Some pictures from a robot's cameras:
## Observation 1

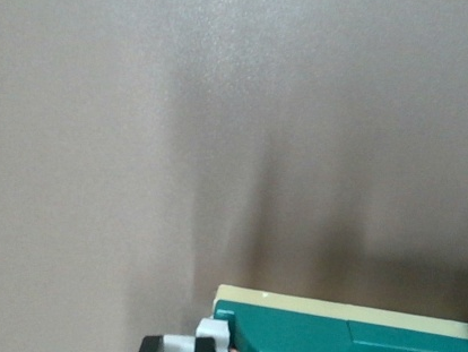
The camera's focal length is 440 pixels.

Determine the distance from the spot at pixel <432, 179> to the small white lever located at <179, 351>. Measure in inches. 4.4 inches
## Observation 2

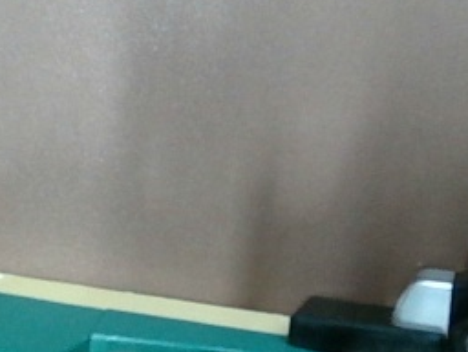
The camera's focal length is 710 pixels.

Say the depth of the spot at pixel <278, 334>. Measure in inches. 6.8 inches
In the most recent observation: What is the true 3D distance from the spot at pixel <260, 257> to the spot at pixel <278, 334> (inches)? 0.9 inches
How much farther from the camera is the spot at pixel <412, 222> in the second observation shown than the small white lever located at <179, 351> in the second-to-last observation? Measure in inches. 1.5 inches
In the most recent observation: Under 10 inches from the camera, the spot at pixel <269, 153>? yes
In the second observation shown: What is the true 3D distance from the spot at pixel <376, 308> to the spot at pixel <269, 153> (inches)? 1.9 inches
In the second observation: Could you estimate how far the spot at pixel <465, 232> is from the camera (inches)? 7.2 inches
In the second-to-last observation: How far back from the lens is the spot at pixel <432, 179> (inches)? 6.6 inches
